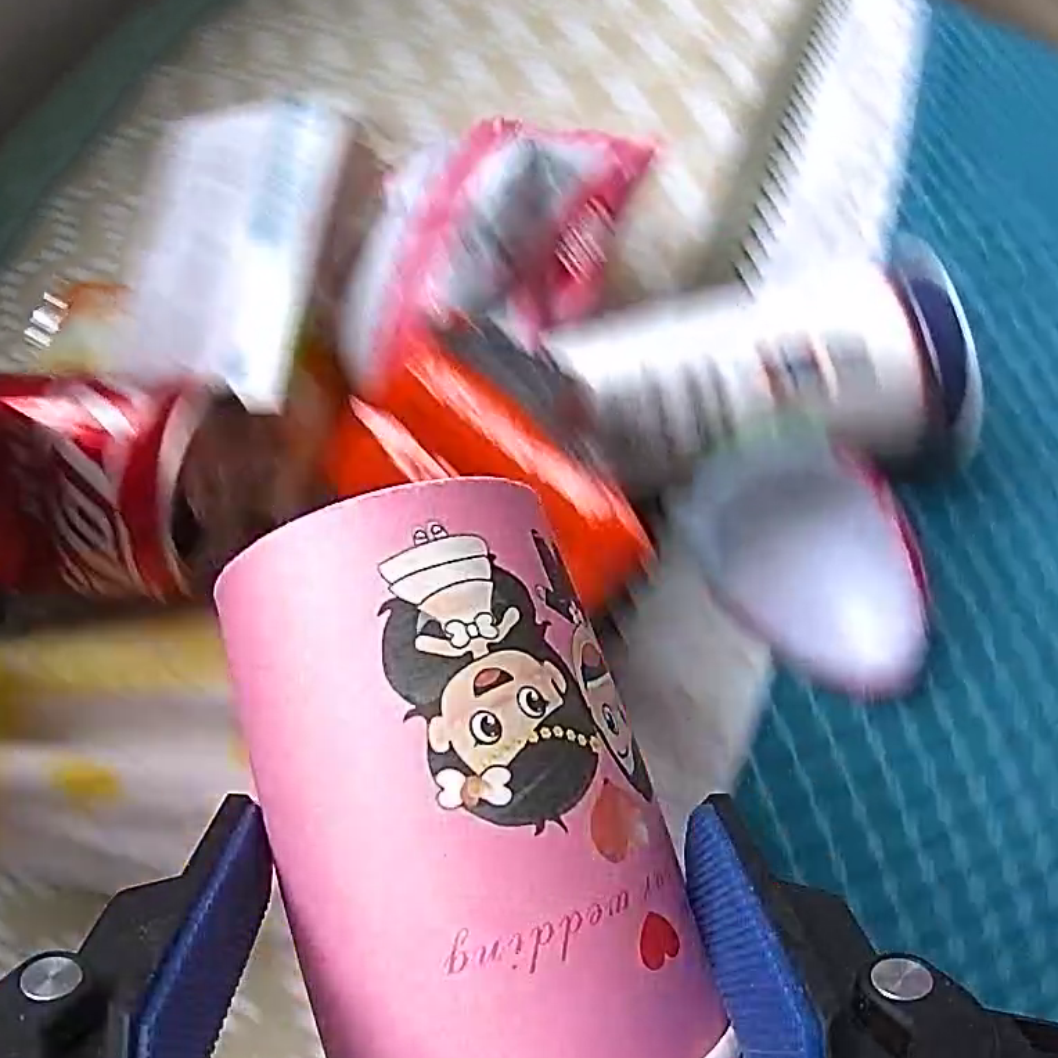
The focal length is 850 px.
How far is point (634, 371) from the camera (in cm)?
20.6
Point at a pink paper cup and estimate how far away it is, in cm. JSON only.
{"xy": [481, 817], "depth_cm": 9.9}
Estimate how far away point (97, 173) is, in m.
0.332
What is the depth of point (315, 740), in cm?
10.7
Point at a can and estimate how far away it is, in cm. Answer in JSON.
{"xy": [38, 499], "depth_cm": 18.2}
